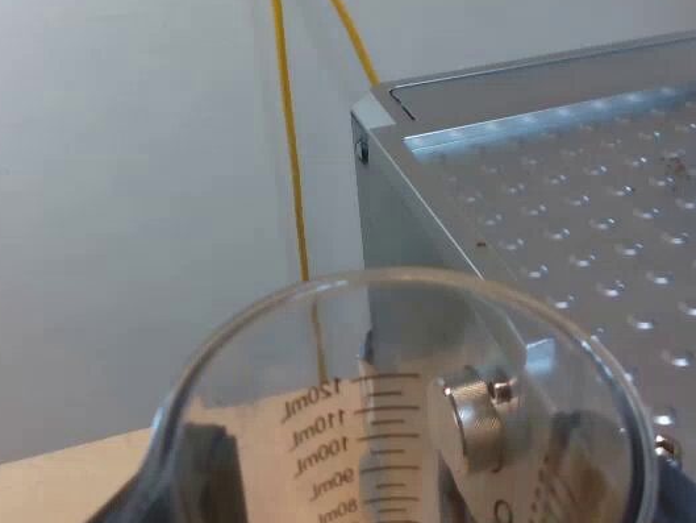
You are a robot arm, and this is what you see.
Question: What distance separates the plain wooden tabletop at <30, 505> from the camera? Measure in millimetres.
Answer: approximately 623 mm

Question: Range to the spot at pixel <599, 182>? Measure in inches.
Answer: approximately 12.7 in

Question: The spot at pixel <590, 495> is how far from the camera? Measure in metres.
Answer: approximately 0.097 m

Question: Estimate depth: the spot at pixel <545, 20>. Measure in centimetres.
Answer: approximately 110.8 cm

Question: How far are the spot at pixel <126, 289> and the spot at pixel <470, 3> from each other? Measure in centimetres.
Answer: approximately 61.3 cm

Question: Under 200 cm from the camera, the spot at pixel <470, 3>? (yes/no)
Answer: yes

